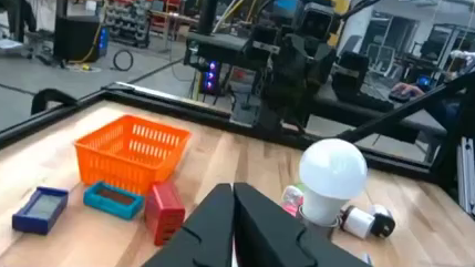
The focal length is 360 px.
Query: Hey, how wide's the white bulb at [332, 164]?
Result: 5.3 centimeters.
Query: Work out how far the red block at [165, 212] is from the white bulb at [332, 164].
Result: 16.6 centimeters.
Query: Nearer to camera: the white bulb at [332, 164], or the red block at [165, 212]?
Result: The white bulb.
